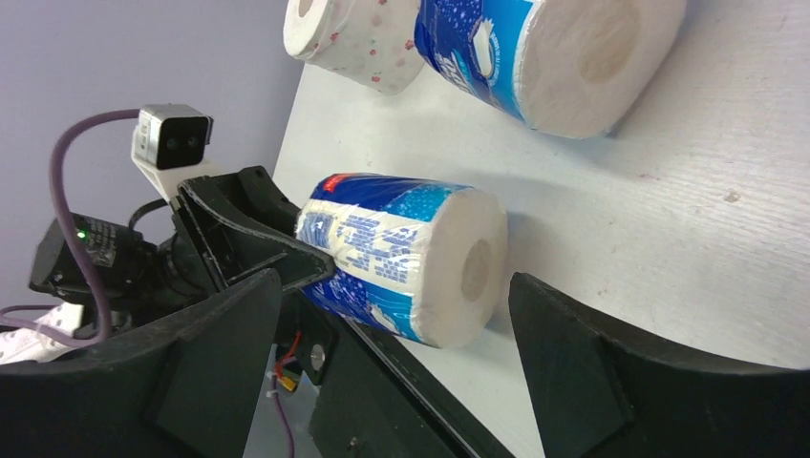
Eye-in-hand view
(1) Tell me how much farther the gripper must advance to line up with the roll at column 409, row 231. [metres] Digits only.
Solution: 0.065
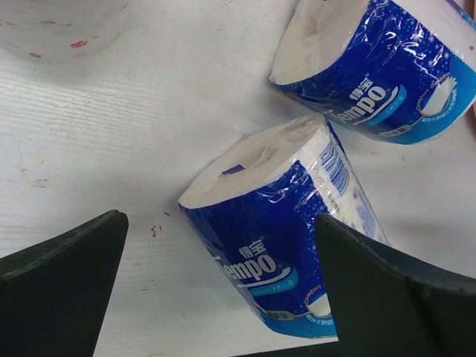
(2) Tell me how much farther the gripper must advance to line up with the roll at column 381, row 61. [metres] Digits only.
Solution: 0.098
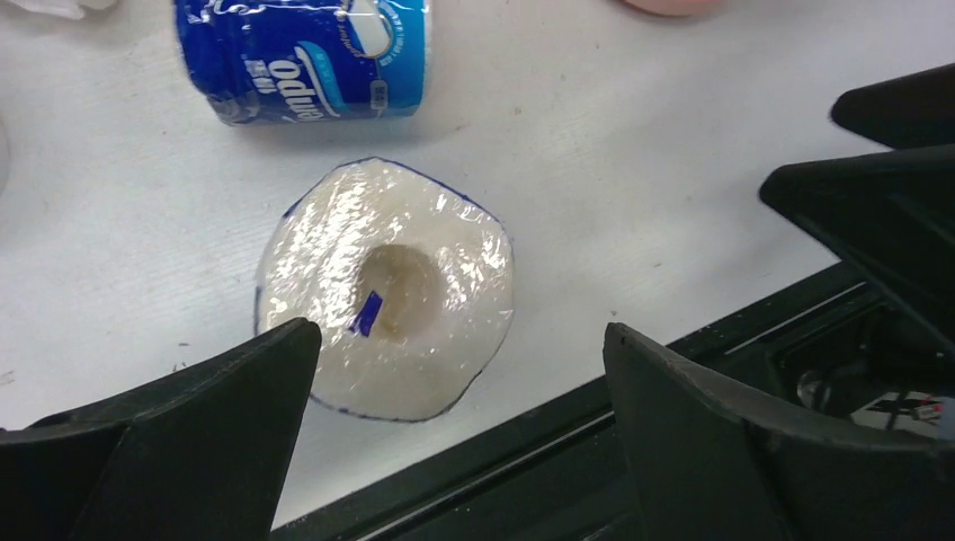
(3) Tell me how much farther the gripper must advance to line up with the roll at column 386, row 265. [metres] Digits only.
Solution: 0.050
